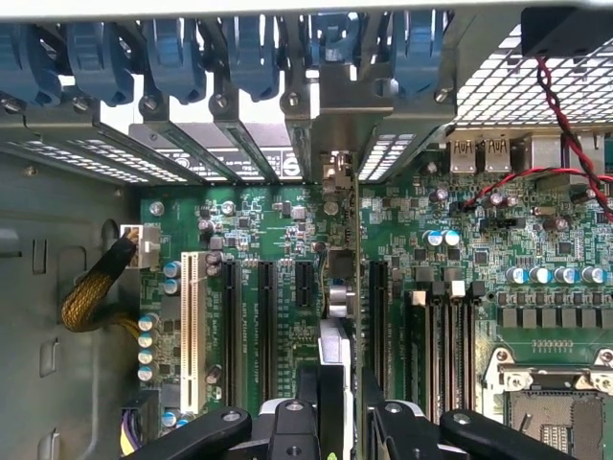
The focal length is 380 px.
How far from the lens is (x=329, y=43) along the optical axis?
96 millimetres

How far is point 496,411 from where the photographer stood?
204 mm

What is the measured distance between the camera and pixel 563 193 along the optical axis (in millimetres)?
208

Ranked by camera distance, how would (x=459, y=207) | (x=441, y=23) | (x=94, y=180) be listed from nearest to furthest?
1. (x=441, y=23)
2. (x=94, y=180)
3. (x=459, y=207)

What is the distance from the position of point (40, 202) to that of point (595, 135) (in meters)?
0.250

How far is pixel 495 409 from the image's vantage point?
0.670 feet

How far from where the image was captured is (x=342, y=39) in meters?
0.095

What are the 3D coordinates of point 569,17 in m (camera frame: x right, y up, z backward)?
(0.050, 0.041, -0.071)

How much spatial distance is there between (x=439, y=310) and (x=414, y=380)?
41mm

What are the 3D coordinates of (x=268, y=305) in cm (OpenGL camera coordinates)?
(-2.1, -4.0, -21.1)

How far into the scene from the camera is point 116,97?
0.334 feet

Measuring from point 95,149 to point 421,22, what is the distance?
0.116 metres

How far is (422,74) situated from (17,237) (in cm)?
15.1

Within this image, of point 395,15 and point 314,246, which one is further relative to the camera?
point 314,246

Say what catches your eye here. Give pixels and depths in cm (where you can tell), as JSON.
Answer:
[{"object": "gpu", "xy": [338, 292]}, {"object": "motherboard", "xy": [260, 216], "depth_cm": 21.5}]

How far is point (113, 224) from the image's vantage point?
203mm

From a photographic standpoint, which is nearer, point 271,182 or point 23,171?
point 23,171

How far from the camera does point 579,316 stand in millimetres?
200
